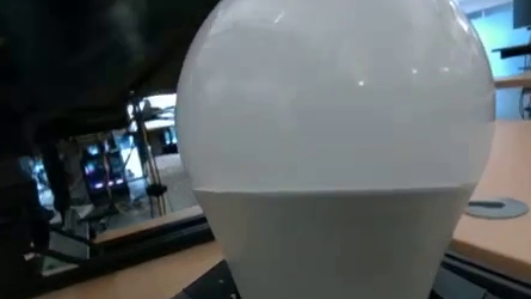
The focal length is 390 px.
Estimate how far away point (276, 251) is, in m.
0.064
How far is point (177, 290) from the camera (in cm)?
39.5
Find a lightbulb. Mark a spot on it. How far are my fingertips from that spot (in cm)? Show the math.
Where the fingertips would meet: at (319, 254), depth ~ 10.9 cm
Lightbulb: at (334, 164), depth ~ 5.7 cm
Ahead = object depth - fingertip depth = 5.7 - 10.9 = -5.2 cm
Right of the fingertips ~ -0.3 cm
Down from the fingertips ~ -2.2 cm
Straight-line distance = sqrt(ahead**2 + right**2 + down**2) = sqrt((-5.2)**2 + (-0.3)**2 + (-2.2)**2) = 5.7 cm
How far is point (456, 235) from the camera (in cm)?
40.8
